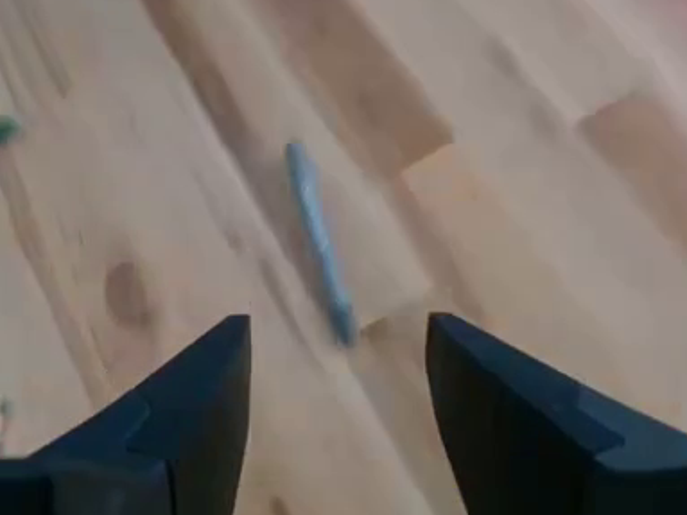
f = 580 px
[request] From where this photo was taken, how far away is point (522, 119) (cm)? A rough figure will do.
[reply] The image puts point (522, 119) at a depth of 25 cm.
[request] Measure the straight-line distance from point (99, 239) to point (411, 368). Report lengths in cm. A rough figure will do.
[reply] Measured in 3D, the distance from point (99, 239) to point (411, 368) is 14 cm.
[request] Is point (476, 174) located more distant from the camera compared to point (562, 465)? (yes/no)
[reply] Yes
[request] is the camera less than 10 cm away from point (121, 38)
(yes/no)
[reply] No
